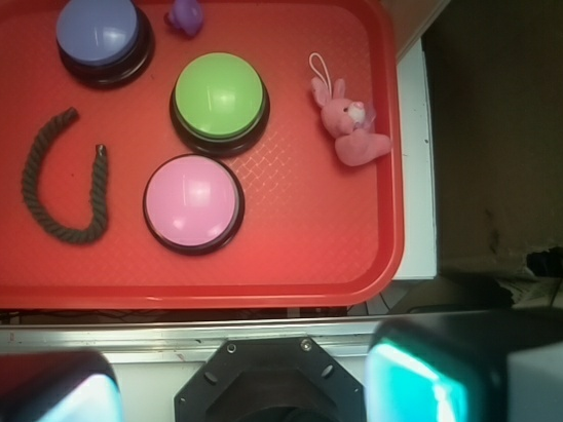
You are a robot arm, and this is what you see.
Q: Camera distance of the pink-topped button near x=191, y=198, in cm? Roughly is fine.
A: ~27 cm
Q: What's the range from the camera to the small pink plush toy, in cm? Roughly is fine.
A: ~28 cm
Q: Set the gripper width for the pink-topped button near x=191, y=198: how wide is it, in cm? Roughly is fine.
A: ~8 cm
Q: How far away does the purple-blue-topped button near x=102, y=34 sit from the point where this was shot, in cm? Roughly is fine.
A: ~26 cm
